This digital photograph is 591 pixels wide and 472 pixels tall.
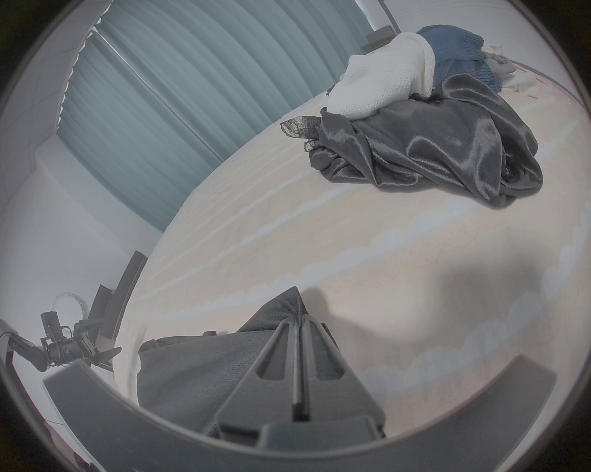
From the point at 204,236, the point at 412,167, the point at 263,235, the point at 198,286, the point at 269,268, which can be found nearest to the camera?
the point at 412,167

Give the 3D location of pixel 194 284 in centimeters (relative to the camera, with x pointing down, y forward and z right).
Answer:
(7.6, 22.0, -15.8)

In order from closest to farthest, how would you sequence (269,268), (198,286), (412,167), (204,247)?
(412,167) → (269,268) → (198,286) → (204,247)

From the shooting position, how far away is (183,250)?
14.02 inches

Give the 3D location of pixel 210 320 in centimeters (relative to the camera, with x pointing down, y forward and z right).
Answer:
(9.3, 15.2, -9.4)

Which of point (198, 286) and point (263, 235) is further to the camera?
point (198, 286)

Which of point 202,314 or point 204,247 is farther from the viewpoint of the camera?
point 204,247

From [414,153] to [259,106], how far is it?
1421mm

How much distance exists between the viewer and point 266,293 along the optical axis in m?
0.132

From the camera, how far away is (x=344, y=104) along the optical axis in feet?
0.457

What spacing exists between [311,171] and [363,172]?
0.314ft

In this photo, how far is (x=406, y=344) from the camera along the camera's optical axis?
6.0cm

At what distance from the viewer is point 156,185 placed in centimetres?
144.7

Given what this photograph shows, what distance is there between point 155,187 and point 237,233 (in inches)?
81.87

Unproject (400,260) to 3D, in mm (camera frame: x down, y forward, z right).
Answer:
(15, 86, 64)

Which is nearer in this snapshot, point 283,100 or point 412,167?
point 412,167

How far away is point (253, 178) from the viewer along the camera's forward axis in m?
0.337

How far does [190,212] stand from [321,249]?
2.264 feet

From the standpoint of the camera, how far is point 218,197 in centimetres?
44.0

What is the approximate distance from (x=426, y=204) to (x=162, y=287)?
0.507m

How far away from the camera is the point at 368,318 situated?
7.9 cm

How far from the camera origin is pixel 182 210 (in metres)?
0.883

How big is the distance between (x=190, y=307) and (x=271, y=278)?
15.1cm
